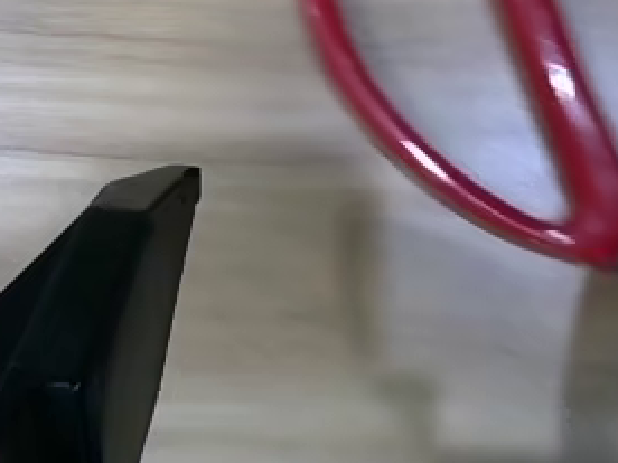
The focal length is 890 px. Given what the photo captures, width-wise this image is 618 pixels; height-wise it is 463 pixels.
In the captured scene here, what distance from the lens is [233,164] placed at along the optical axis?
5.99 inches

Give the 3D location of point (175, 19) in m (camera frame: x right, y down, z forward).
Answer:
(-0.023, -0.037, 0.155)

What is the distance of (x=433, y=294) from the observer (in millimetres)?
146

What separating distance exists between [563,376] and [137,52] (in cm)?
9.1

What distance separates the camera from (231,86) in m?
0.153

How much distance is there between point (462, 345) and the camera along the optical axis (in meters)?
0.145

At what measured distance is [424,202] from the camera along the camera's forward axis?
147 millimetres

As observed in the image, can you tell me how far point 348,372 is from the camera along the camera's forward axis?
148 millimetres

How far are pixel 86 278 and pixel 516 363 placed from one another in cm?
8.0

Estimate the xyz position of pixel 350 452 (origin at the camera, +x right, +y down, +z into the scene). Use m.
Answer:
(0.007, 0.037, 0.148)

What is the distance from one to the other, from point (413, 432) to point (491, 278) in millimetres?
29

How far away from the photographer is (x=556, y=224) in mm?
141

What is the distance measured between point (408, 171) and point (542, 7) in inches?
1.36

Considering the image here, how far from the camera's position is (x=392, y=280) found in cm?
14.8

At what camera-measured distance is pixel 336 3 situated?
0.144 meters

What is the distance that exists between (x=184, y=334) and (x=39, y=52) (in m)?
0.056

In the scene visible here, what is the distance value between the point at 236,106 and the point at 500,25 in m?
0.047

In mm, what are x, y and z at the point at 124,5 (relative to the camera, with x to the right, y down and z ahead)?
(-32, -40, 156)
